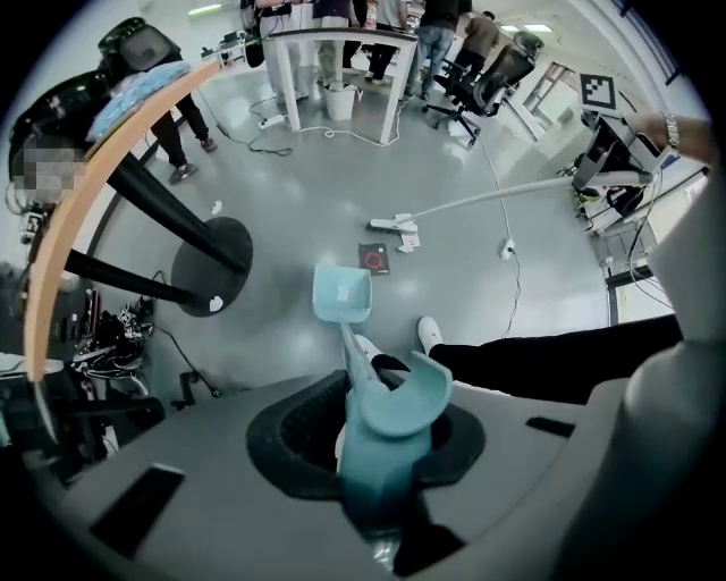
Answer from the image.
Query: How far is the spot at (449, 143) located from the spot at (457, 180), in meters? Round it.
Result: 0.56 meters
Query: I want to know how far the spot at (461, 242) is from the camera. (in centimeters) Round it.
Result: 96 centimeters
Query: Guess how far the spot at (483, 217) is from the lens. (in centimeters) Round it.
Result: 104 centimeters
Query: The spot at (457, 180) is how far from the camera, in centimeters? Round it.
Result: 108 centimeters
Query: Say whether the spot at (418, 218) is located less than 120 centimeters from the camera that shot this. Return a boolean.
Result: true
